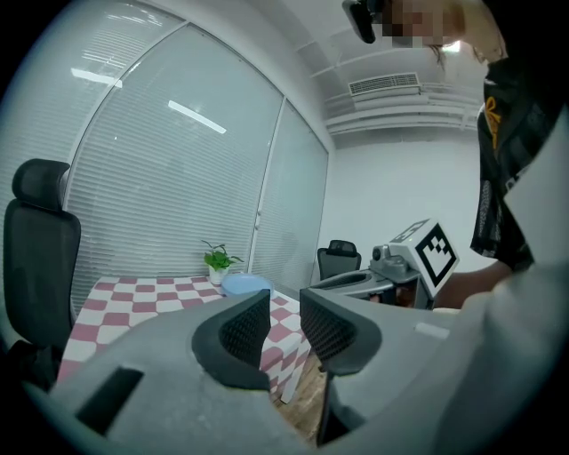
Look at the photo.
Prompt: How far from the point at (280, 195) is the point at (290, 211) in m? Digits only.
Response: 0.21

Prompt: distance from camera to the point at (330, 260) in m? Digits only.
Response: 1.42

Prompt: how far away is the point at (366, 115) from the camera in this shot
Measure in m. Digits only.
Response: 1.36

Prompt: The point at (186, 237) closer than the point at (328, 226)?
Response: Yes.

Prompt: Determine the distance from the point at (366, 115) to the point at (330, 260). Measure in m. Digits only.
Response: 2.00

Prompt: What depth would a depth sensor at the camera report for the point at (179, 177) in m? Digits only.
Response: 0.56

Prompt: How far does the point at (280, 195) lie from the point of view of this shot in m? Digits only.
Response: 1.16

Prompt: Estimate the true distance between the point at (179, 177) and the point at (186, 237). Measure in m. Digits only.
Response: 0.32

